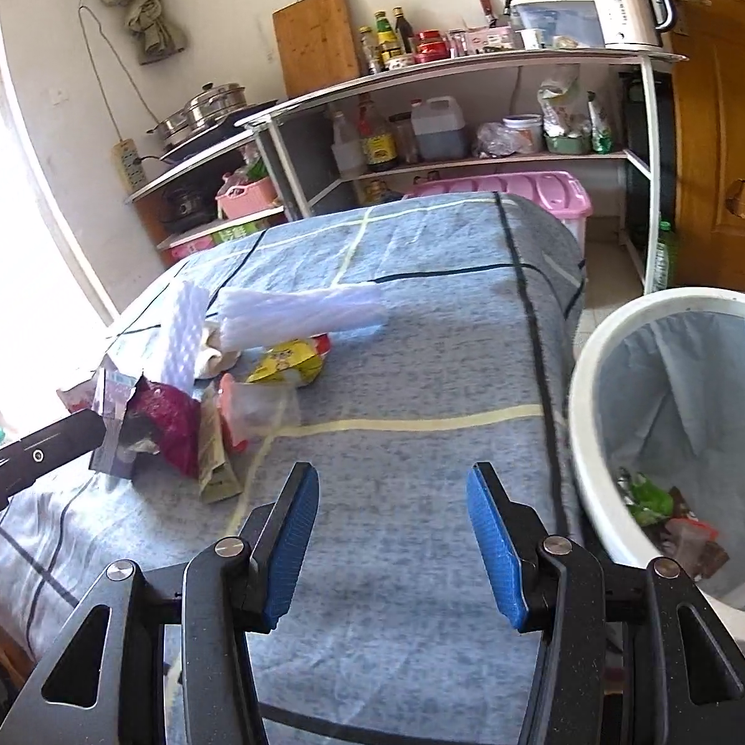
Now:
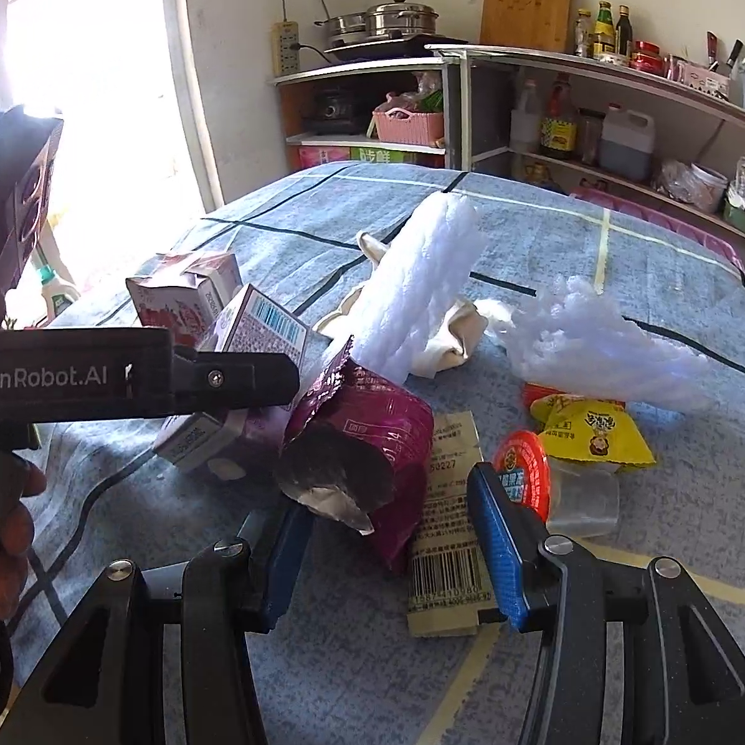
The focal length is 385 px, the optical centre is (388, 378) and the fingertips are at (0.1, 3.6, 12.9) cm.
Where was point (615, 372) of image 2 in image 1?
[279, 323]
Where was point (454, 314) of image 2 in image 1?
[206, 336]
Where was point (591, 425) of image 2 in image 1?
[275, 358]
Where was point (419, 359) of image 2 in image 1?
[198, 369]
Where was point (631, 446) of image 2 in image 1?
[304, 361]
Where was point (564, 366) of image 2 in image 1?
[236, 335]
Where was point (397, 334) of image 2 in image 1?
[174, 360]
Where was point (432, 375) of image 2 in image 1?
[210, 373]
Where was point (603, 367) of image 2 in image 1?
[269, 323]
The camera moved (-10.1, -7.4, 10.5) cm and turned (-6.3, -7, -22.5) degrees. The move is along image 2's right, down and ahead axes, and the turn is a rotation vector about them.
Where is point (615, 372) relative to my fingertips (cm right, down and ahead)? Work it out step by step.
In image 1: (279, 323)
Lens distortion: too large to triangulate
Depth ≈ 12.1 cm
Right of the camera ≈ 8.1 cm
Down from the camera ≈ -0.2 cm
Offset = (right, down, depth) − fingertips = (8.1, -0.2, 12.1) − (0.1, 3.6, 12.9) = (8.0, -3.8, -0.8) cm
Between the fingers? no
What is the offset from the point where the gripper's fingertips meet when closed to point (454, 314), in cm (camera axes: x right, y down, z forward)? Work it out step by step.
In image 1: (206, 336)
Lens distortion: too large to triangulate
Depth ≈ 16.0 cm
Right of the camera = (x − centre x) × depth / focal length = (454 − 388) × 16.0 / 385 = 2.7 cm
Down from the camera = (y − centre y) × depth / focal length = (314 − 378) × 16.0 / 385 = -2.7 cm
Offset = (right, down, depth) − fingertips = (2.7, -2.7, 16.0) − (0.1, 3.6, 12.9) = (2.6, -6.3, 3.1) cm
Between the fingers? no
